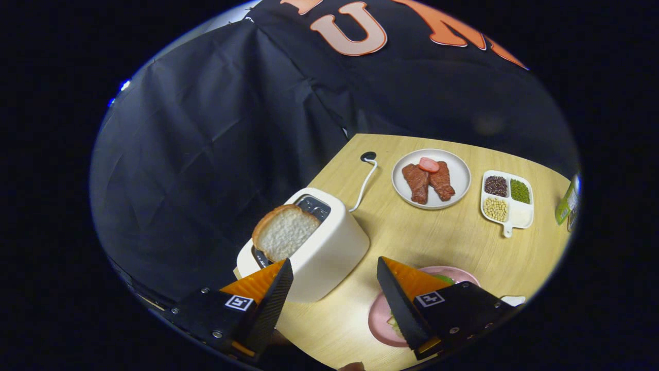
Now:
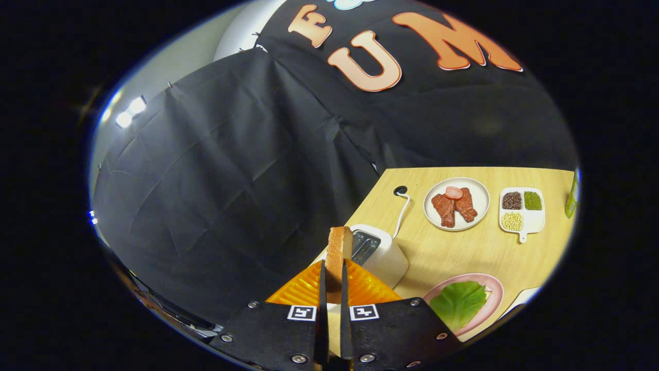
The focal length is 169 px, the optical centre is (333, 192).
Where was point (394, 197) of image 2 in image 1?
[360, 162]
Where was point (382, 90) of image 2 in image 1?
[362, 55]
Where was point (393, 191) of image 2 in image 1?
[360, 157]
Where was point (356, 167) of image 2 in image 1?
[325, 131]
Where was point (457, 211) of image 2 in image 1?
[431, 186]
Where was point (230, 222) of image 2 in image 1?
[188, 189]
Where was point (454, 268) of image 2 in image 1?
[423, 255]
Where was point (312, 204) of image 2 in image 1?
[274, 169]
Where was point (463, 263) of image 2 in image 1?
[434, 247]
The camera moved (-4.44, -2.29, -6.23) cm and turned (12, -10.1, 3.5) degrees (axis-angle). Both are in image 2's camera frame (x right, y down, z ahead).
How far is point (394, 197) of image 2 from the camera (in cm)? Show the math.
Same point in image 1: (360, 162)
Lens distortion: small
Corrected for the turn = (360, 162) rotated by (-12, 10.1, -3.5) degrees = (390, 195)
Shift in x = 390 - 394 = -4 px, too small to triangulate
Depth by eye ≈ 61.2 cm
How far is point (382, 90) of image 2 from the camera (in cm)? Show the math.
Same point in image 1: (362, 55)
Lens distortion: too large to triangulate
Depth by eye ≈ 60.7 cm
